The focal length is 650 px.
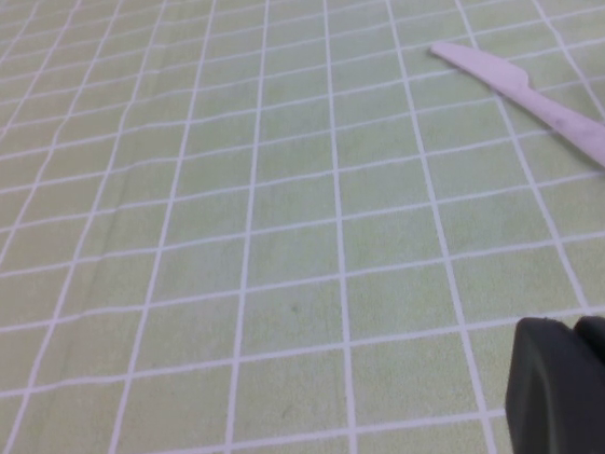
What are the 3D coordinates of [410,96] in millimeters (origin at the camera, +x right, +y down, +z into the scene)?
(70, -84, 422)

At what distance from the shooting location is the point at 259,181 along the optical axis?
1.298ft

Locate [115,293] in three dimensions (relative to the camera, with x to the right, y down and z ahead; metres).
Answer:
(-0.100, 0.036, 0.356)

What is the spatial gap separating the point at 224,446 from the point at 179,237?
0.142 meters

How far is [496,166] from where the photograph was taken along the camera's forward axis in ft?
1.152

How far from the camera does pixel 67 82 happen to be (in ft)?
1.856

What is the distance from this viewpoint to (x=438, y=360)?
0.271 m

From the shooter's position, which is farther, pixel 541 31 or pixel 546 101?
pixel 541 31

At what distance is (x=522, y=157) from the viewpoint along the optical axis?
1.151ft

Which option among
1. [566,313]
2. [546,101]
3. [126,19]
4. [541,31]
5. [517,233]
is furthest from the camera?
[126,19]

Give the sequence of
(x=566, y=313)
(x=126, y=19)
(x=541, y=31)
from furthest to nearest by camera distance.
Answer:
(x=126, y=19) > (x=541, y=31) > (x=566, y=313)

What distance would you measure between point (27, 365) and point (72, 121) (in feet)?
0.774

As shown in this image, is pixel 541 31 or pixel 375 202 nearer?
pixel 375 202

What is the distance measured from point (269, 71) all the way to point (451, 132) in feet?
0.554

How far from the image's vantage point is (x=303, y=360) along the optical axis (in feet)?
0.952

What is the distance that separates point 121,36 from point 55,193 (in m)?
0.229

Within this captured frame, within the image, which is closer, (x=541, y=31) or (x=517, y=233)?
(x=517, y=233)

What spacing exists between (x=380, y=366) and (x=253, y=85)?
27.1cm

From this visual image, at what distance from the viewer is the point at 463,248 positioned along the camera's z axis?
0.313 meters

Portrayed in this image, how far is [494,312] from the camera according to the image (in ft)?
0.925

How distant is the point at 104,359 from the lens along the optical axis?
32.3 cm

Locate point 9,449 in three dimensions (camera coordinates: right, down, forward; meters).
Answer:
(-0.131, 0.099, 0.299)

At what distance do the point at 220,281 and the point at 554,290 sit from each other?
163 millimetres
